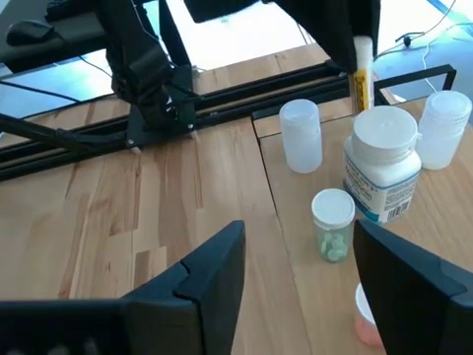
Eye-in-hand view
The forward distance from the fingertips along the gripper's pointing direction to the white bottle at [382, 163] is 97 mm.
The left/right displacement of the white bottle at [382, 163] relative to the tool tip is 58 mm to the right.
